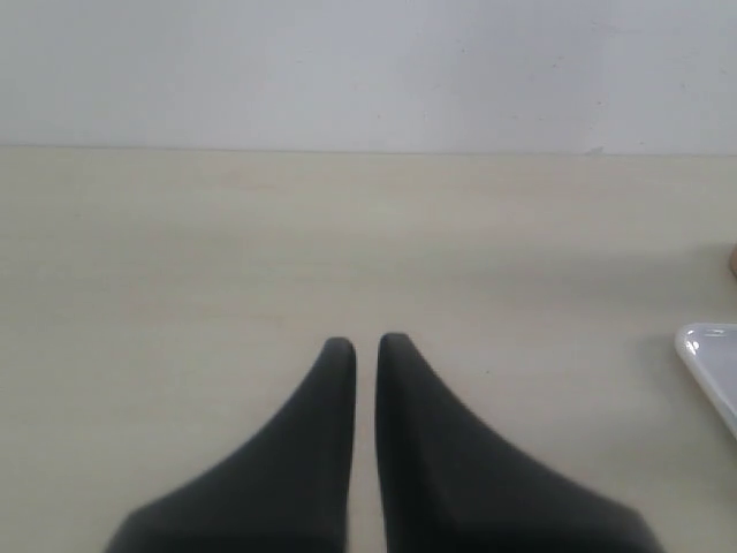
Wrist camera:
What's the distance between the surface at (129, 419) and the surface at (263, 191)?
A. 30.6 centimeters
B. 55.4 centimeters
A. 30.6 centimeters
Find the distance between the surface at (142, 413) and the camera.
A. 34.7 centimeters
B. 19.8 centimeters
A. 34.7 centimeters
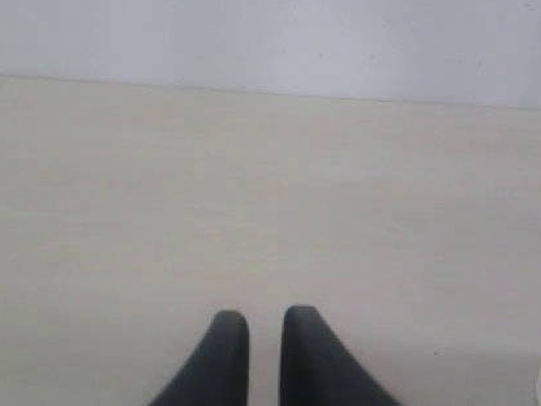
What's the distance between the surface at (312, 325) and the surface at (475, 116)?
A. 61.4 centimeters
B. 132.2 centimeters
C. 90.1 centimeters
A. 61.4 centimeters
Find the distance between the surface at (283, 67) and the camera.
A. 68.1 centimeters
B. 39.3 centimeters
A. 68.1 centimeters
